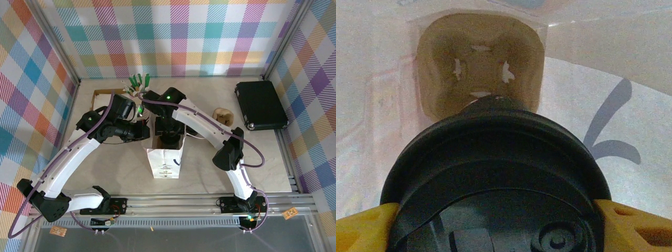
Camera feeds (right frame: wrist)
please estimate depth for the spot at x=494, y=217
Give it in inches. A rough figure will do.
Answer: Roughly 3 in.
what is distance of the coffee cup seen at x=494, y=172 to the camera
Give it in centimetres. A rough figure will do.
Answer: Roughly 7 cm.
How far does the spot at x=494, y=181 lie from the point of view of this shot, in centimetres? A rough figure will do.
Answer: Roughly 7 cm.
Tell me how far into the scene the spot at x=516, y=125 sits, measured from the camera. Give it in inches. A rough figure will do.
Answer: Roughly 3 in.
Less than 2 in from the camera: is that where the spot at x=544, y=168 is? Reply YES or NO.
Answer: NO.
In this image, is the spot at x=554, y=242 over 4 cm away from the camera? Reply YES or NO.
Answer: YES.
